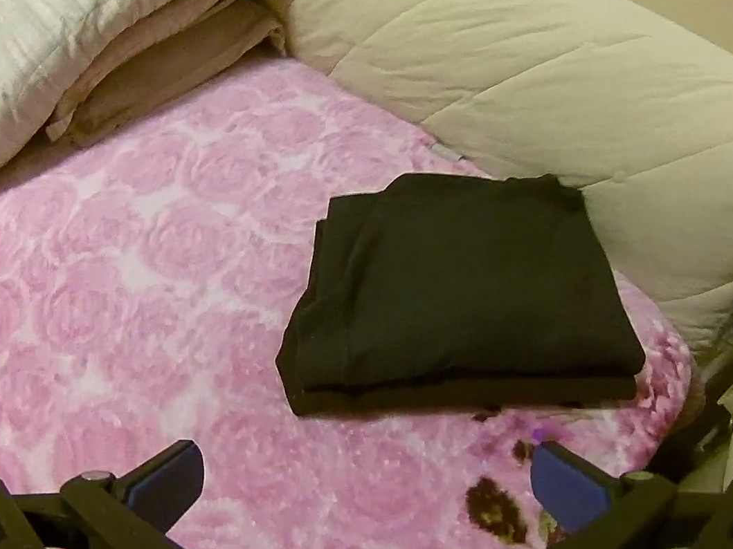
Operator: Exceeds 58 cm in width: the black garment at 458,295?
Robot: no
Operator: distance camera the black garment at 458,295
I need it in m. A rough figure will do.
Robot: about 0.50 m
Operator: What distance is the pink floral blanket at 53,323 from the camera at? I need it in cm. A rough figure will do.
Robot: about 55 cm
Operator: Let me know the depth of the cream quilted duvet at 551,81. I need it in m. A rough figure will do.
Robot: about 0.56 m
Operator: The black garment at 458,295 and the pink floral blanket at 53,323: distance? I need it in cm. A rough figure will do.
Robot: about 49 cm
